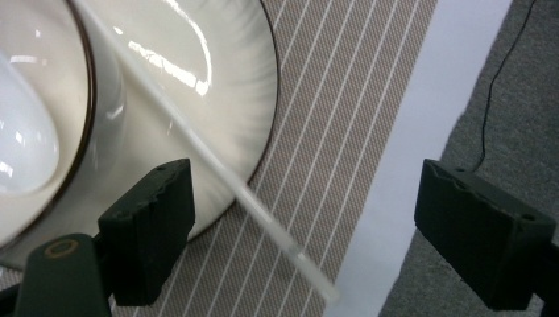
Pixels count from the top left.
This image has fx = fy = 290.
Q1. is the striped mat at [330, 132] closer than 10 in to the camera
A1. yes

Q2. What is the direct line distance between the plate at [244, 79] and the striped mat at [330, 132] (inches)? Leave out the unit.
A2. 2.3

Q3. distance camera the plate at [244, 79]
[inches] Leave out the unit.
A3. 6.1

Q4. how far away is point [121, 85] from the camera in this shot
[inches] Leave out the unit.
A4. 6.0

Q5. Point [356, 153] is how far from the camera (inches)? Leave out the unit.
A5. 6.8

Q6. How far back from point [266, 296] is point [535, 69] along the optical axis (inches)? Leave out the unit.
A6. 29.3

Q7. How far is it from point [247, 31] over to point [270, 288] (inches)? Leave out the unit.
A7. 5.7

